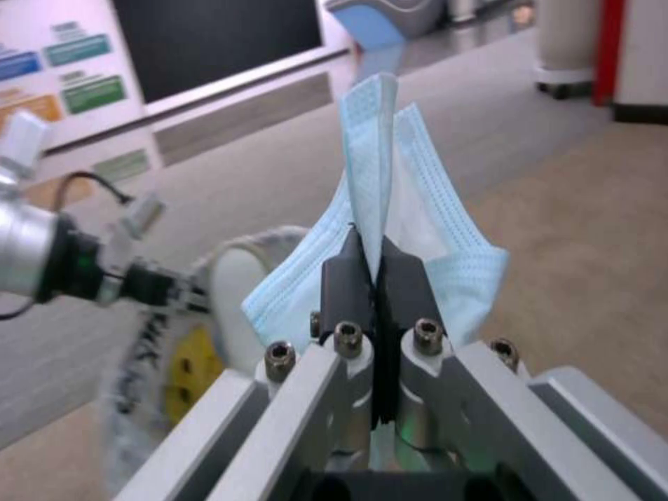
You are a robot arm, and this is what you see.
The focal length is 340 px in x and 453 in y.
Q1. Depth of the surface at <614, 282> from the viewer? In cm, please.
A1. 62.5 centimetres

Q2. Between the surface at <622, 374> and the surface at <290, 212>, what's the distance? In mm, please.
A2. 1056 millimetres

